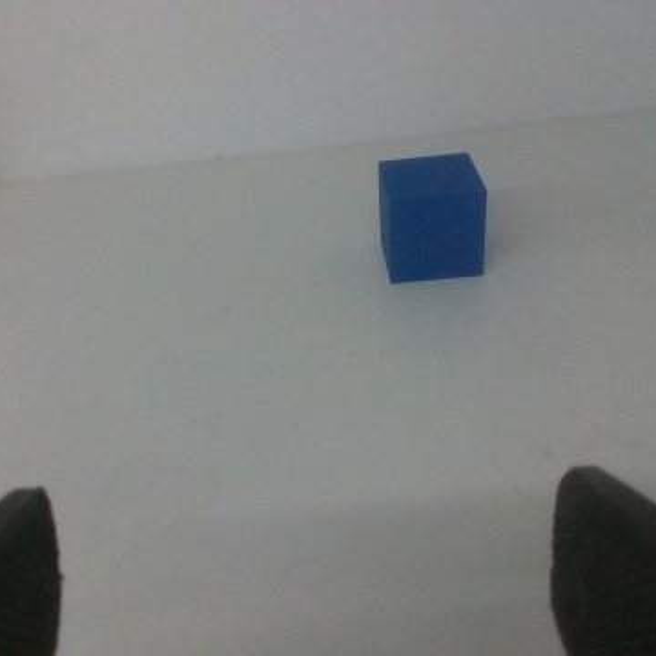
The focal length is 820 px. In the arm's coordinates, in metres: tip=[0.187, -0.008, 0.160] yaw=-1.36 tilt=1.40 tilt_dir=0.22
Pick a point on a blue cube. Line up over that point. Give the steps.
Blue cube: at (432, 192)
Where the gripper would land: below the picture
Error right in the picture: about 0.066 m
Error up in the picture: about 0.306 m
Picture right, in the arm's axes = (cos(yaw), sin(yaw)) = (cos(-1.36), sin(-1.36)) = (0.209, -0.978)
Picture up, in the arm's axes = (-sin(yaw), cos(yaw)) = (0.978, 0.209)
Move = error right * picture right + error up * picture up = 0.066 * (0.209, -0.978) + 0.306 * (0.978, 0.209) = (0.313, -0.001) m
Goal = tip + move = (0.187, -0.008) + (0.313, -0.001) = (0.500, -0.009) m
Length of the move = sqrt(0.313^2 + (-0.001)^2) = 0.313 m
Lined up to begin with (within 0.02 m)? 0.313 >= 0.02, so no
